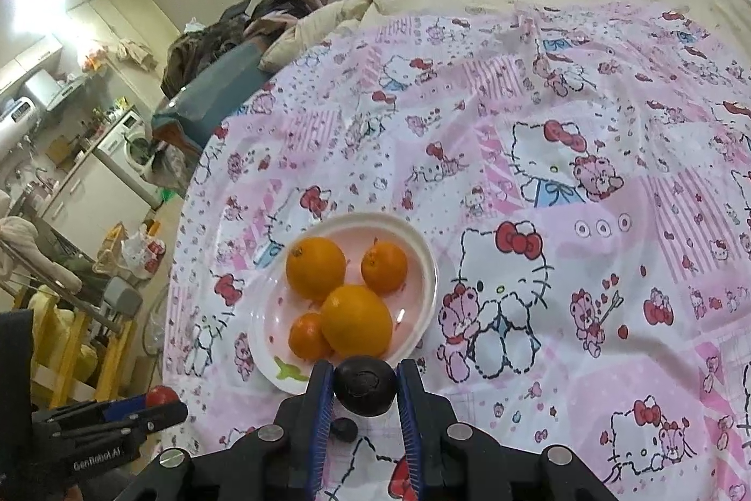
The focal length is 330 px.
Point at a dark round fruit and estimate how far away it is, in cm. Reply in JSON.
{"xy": [365, 384], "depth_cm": 11.4}
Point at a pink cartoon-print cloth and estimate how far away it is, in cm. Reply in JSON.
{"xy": [592, 305], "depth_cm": 21.4}
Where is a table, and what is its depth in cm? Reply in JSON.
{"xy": [486, 287], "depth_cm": 25.6}
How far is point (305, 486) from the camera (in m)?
0.062
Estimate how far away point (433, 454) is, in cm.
7.0
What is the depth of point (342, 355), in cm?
26.5
